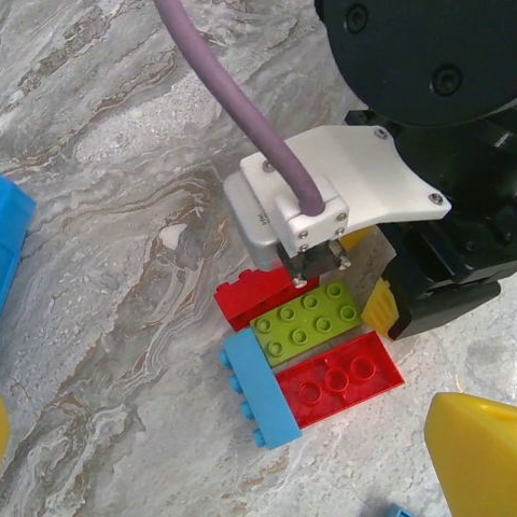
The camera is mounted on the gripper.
If this photo were flipped vertically, top to bottom, would the red lego at 358,371 be on the right or left side of the light blue brick at 264,406?
right
If an object sitting exactly at the photo's centre swapped places with the red lego at 358,371, which way would the red lego at 358,371 move, right or left?
left
